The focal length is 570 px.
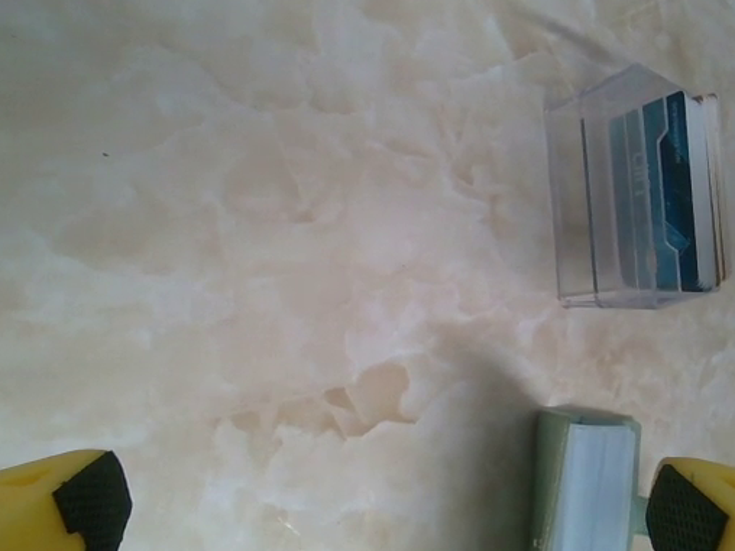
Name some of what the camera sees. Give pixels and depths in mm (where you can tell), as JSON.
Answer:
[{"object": "clear card holder", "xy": [634, 198]}, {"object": "credit cards", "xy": [661, 193], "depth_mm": 256}]

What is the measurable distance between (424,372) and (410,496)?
0.052 m

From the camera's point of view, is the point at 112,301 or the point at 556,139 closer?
the point at 112,301

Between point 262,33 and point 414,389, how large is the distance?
0.152 meters

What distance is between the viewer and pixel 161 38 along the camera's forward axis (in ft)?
0.618

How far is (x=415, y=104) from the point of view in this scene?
0.810 ft

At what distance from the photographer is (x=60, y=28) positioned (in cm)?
17.2

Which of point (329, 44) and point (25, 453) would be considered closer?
point (25, 453)

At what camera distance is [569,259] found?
301mm

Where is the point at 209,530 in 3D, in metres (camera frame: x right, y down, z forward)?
(-0.053, 0.085, 0.190)

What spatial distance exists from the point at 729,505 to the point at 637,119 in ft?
0.764

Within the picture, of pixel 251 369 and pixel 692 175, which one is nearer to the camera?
pixel 251 369

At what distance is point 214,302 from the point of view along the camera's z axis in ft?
0.639

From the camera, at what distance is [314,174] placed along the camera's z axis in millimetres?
218

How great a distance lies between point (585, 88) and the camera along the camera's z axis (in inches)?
12.39

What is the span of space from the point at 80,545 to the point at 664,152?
0.264 meters

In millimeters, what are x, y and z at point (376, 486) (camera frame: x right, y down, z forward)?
(4, 85, 228)

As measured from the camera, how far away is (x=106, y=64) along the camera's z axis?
0.179 m
